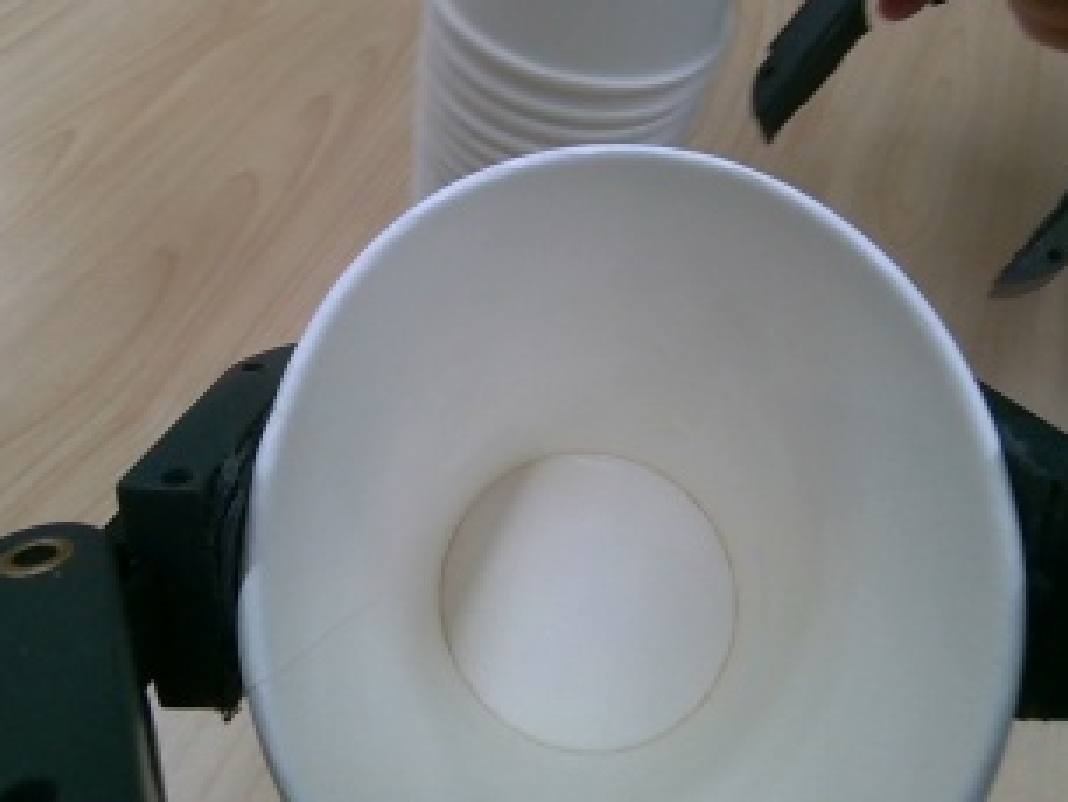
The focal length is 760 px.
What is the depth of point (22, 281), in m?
0.233
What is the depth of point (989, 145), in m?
0.338
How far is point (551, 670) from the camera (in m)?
0.118
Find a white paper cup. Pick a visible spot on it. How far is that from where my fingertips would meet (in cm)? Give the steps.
Where the fingertips would meet: at (572, 432), depth ≈ 11.4 cm
White paper cup: at (635, 565), depth ≈ 12.5 cm
Ahead = object depth - fingertip depth = 12.5 - 11.4 = 1.1 cm
Right of the fingertips ≈ 1.1 cm
Down from the fingertips ≈ 2.3 cm
Total distance = √(ahead² + right² + down²) = √(1.1² + 1.1² + 2.3²) = 2.8 cm
